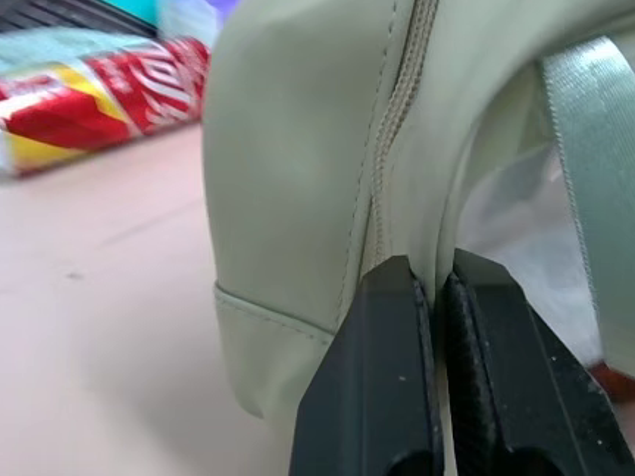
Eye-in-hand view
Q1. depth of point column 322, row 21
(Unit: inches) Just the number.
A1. 4.6

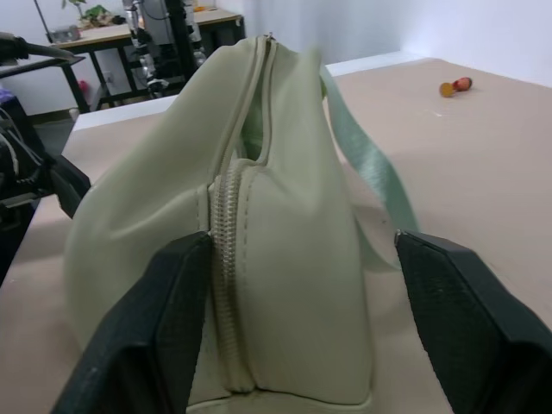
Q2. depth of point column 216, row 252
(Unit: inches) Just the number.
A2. 3.8

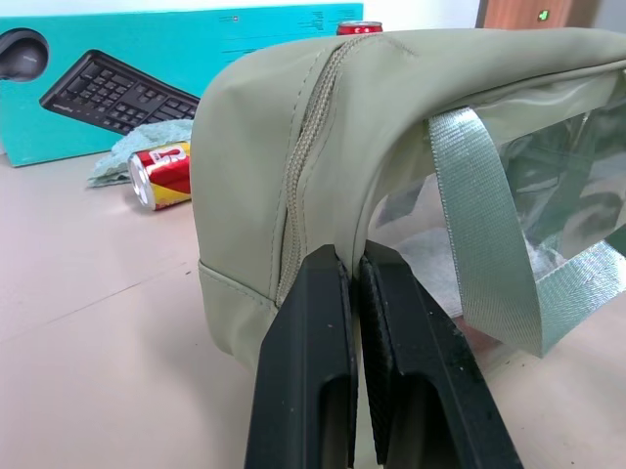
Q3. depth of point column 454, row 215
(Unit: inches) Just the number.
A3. 4.1

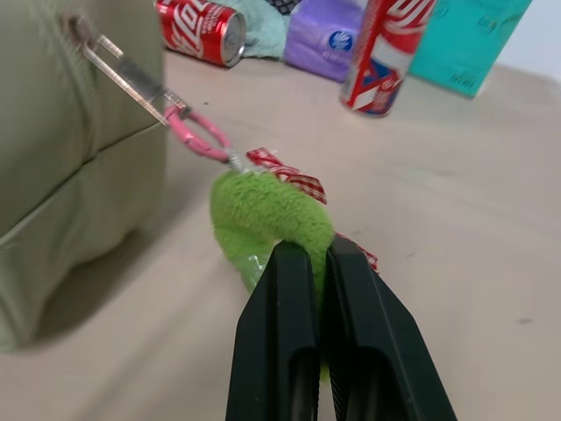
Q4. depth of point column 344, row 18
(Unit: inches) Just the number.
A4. 14.3

